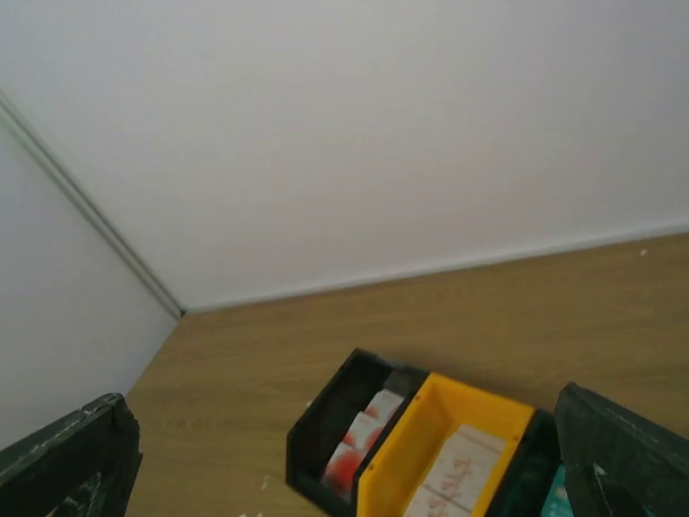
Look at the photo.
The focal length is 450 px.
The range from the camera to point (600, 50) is 0.52 metres.
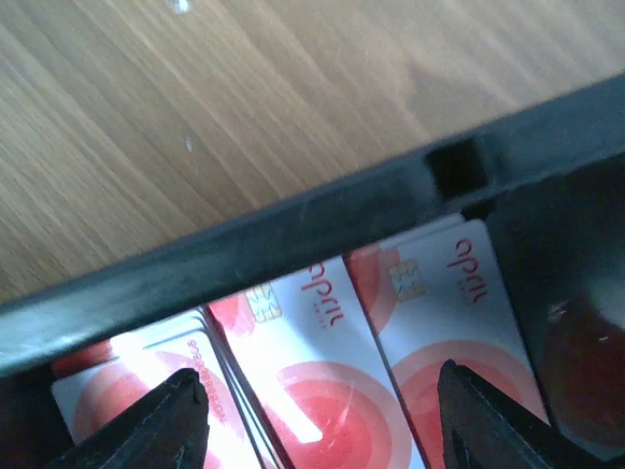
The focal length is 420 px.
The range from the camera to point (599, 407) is 0.12 metres.
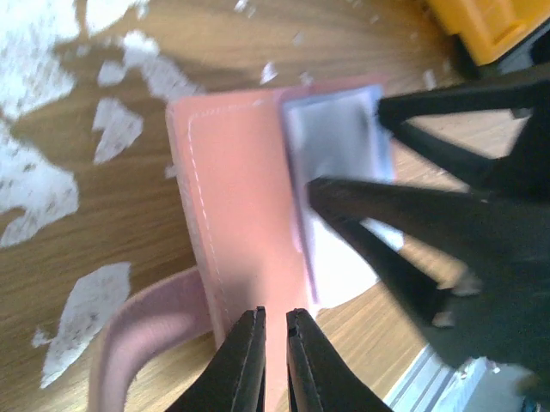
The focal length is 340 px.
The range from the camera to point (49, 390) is 0.09 metres.
